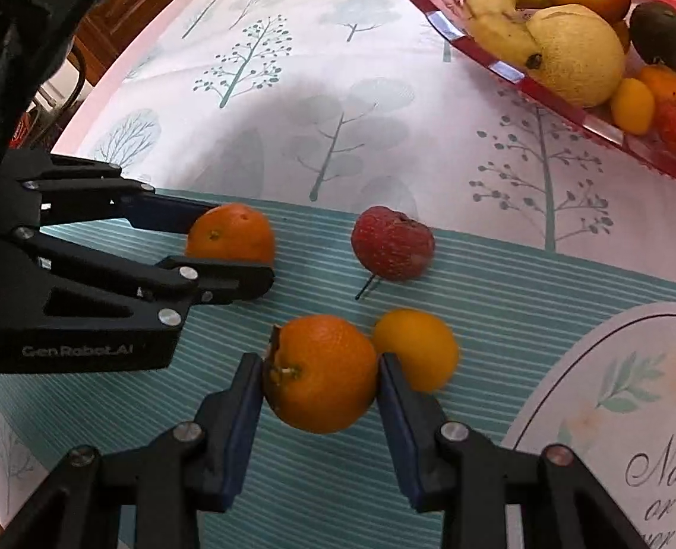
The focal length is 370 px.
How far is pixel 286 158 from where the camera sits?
0.211 m

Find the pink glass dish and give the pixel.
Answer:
(436,14)

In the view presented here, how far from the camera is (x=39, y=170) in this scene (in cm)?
11.7

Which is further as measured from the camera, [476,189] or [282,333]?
[476,189]

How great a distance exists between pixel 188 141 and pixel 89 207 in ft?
0.401

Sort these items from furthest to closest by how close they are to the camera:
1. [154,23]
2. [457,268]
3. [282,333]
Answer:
[154,23]
[457,268]
[282,333]

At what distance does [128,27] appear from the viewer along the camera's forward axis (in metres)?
0.907

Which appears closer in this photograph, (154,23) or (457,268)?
(457,268)

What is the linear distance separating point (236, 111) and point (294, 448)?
22.3 cm

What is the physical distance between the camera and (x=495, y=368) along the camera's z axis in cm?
14.6

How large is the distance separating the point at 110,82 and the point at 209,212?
32.2 cm

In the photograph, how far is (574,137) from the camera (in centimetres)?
17.4

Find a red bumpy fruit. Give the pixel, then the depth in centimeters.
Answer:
(391,244), 14.5 centimeters

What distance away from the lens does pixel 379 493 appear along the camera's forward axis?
0.138 m

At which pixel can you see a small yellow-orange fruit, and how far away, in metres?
[419,348], 0.130 metres

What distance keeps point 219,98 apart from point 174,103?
51 millimetres

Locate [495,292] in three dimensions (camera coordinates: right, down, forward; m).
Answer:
(0.073, 0.008, 0.158)

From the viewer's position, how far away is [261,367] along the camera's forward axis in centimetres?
11.4

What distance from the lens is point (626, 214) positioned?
6.00 inches

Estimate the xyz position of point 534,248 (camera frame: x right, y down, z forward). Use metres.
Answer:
(0.097, -0.012, 0.160)
